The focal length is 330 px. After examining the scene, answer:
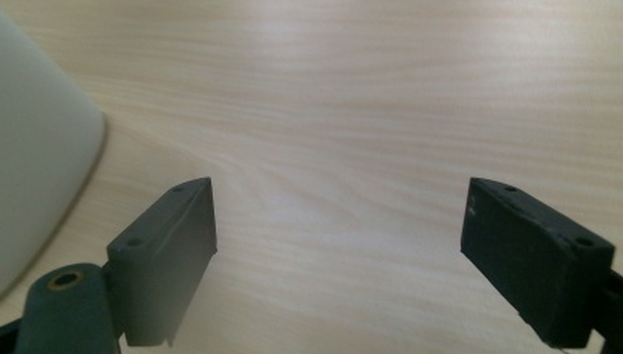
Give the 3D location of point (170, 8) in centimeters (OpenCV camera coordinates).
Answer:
(-14.4, -17.2, 33.5)

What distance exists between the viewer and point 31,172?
197 millimetres

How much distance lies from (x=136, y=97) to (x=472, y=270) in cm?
27.3

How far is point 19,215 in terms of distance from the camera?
0.635 ft

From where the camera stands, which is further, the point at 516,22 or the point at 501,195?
the point at 516,22

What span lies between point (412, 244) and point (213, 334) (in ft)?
0.367

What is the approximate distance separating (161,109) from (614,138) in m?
0.293

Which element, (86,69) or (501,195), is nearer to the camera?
(501,195)

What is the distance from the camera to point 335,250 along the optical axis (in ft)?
0.585

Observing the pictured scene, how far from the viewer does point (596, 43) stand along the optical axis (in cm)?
21.0

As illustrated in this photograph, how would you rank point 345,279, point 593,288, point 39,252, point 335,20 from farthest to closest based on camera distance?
1. point 335,20
2. point 39,252
3. point 345,279
4. point 593,288

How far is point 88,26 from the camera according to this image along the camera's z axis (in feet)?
1.149

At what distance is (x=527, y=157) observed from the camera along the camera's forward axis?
18.3cm

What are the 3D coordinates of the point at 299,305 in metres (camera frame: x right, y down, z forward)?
(-0.006, 0.065, 0.168)

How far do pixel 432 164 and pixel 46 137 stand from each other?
0.237 metres

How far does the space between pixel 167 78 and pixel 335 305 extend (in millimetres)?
227

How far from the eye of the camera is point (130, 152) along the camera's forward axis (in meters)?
0.242

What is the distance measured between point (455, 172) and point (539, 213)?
0.116 m

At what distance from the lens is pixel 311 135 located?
0.717 feet

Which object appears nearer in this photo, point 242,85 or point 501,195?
point 501,195

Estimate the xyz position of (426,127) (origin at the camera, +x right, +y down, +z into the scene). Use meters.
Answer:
(0.070, -0.030, 0.204)

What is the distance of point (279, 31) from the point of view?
27.8cm

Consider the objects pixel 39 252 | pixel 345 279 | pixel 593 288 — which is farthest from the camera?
pixel 39 252
